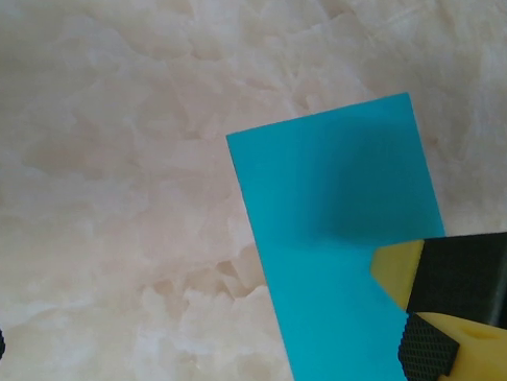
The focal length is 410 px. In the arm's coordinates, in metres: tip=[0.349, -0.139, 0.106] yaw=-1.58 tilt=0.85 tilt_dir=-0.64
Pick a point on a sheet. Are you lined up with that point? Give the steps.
Sheet: pixel (330, 231)
Where the gripper would land if lowered straight down: (75, 299)
Error right in the image ≈ 0.156 m
Error up in the image ≈ 0.035 m
Image right, in the arm's axes = (cos(yaw), sin(yaw)) = (cos(-1.58), sin(-1.58)) = (-0.009, -1.000)
Image up, in the arm's axes = (-sin(yaw), cos(yaw)) = (1.000, -0.009)
Move = error right × image right + error up × image up = 0.156 × (-0.009, -1.000) + 0.035 × (1.000, -0.009) = (0.034, -0.156) m
Target = tip + move = (0.349, -0.139) + (0.034, -0.156) = (0.383, -0.295) m
Length of the move = √(0.034² + (-0.156)²) = 0.160 m
Lined up (within 0.02 m)? 0.160 ≥ 0.02, so no
